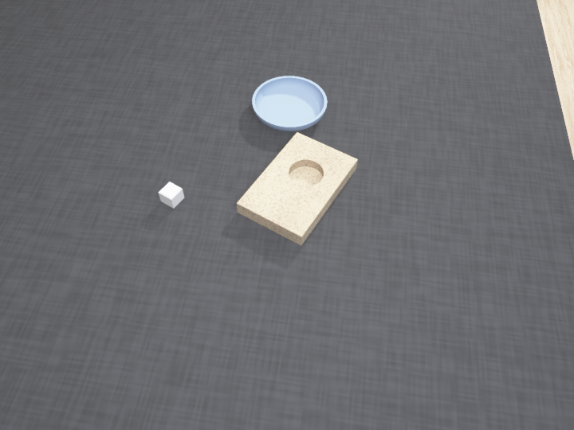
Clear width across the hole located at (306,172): 4 centimeters
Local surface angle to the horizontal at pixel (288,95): 0 degrees
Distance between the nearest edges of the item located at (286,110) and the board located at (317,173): 1 centimeter
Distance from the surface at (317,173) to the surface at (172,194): 18 centimeters
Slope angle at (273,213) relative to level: 0 degrees
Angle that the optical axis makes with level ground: 54 degrees
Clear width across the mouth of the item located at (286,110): 9 centimeters
